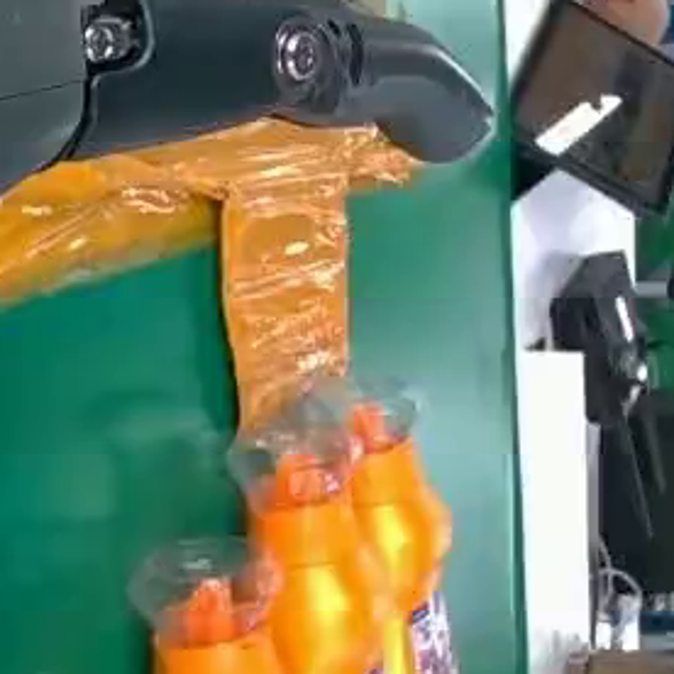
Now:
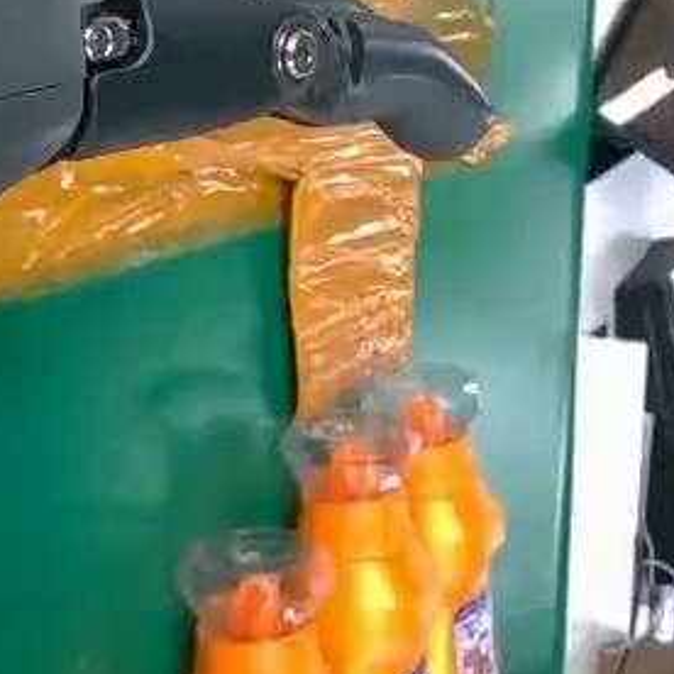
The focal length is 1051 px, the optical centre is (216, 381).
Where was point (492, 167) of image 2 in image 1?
[416, 187]
